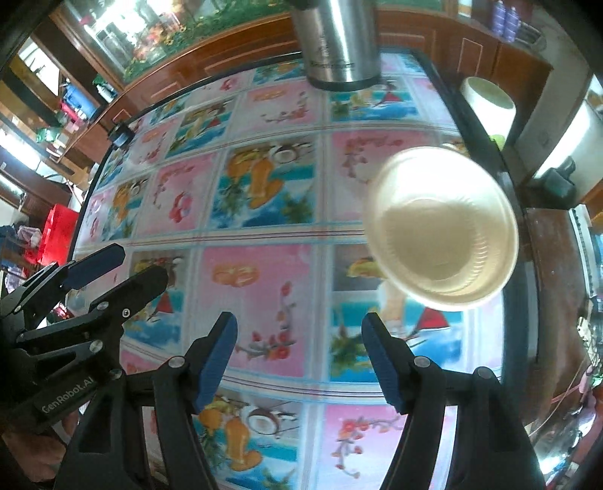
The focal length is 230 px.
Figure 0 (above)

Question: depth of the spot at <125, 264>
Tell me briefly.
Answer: The spot at <125, 264> sits about 28.3 cm away.

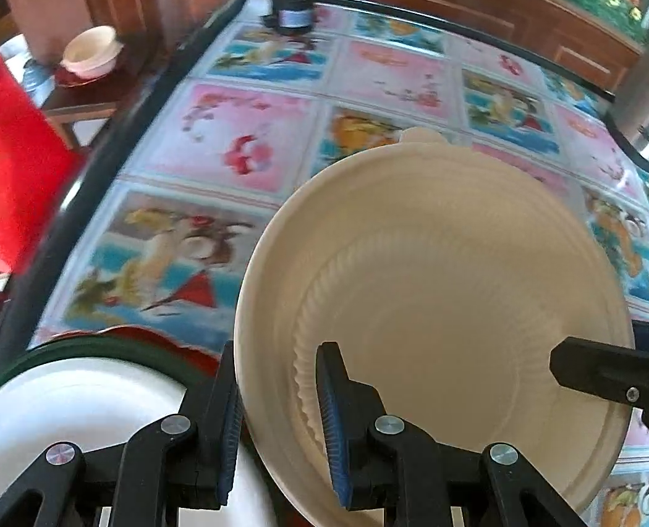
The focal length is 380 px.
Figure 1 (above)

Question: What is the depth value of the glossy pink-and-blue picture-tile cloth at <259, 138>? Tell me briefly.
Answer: It's 32.0 cm away.

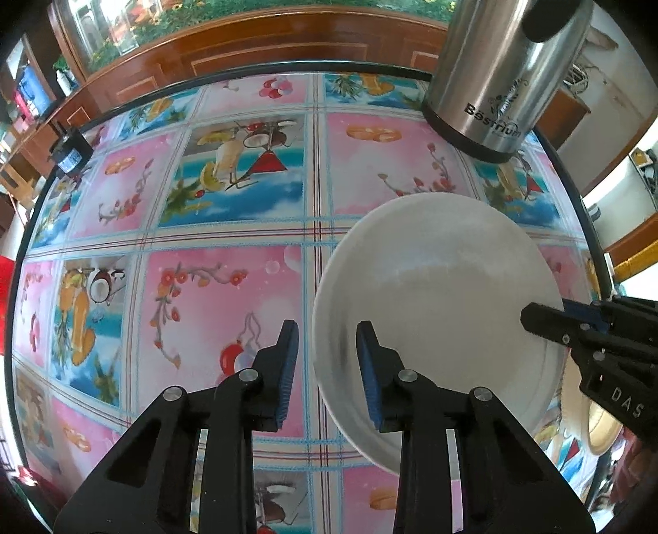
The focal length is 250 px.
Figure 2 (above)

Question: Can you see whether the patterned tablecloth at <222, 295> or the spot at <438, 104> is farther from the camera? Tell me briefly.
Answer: The spot at <438, 104> sits farther back.

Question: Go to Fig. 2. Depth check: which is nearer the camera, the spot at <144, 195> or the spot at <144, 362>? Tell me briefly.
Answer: The spot at <144, 362>, I think.

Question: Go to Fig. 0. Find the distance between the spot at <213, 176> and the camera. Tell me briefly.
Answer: Looks like 28.3 cm.

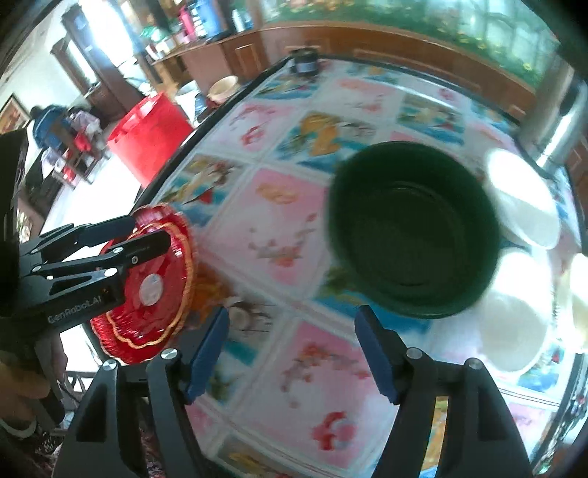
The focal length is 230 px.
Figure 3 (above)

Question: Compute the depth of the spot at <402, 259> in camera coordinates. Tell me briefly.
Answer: The depth is 21.5 cm.

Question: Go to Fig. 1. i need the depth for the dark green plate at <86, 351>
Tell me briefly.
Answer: The depth is 14.5 cm.

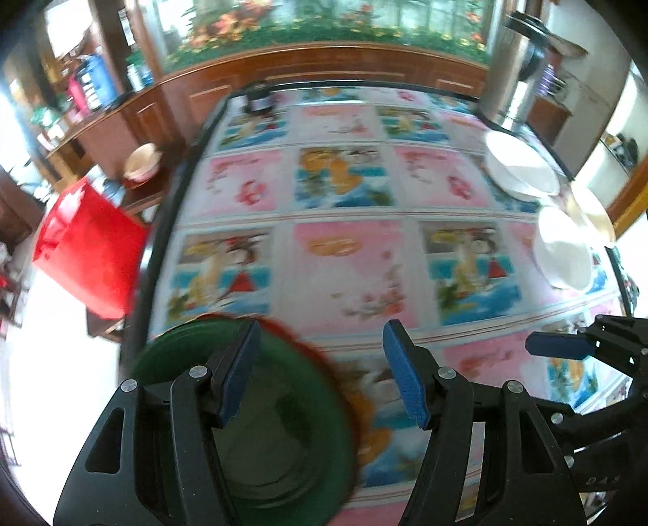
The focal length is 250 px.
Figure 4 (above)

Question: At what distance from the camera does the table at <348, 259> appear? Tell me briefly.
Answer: Its depth is about 25.7 cm.

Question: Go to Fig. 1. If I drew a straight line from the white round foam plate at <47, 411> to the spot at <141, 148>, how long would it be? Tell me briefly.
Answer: 24.8 cm or so.

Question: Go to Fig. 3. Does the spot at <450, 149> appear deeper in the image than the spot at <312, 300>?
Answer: Yes

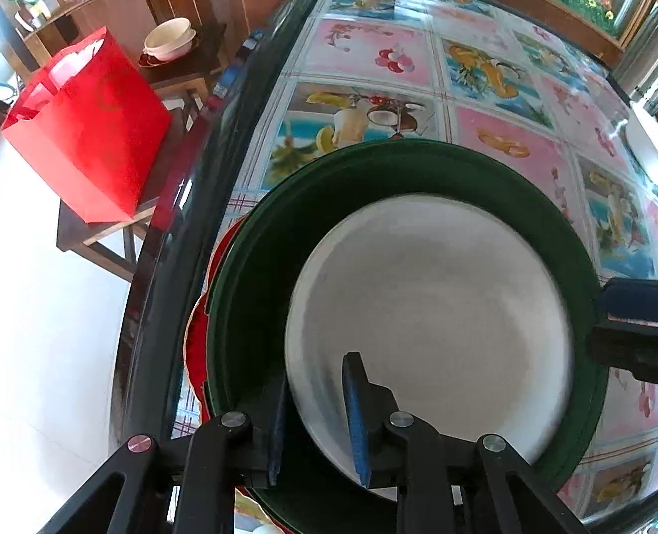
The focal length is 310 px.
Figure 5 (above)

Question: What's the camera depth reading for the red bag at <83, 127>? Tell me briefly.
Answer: About 29.6 cm from the camera.

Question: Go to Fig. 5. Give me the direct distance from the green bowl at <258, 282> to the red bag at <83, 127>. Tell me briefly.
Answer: ~42.0 cm

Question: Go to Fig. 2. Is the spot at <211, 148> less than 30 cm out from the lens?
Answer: Yes

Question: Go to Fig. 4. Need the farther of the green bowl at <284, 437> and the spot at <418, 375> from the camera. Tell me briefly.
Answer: Looks like the green bowl at <284, 437>.

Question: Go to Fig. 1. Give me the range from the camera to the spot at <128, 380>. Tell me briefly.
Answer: 13.4 cm.

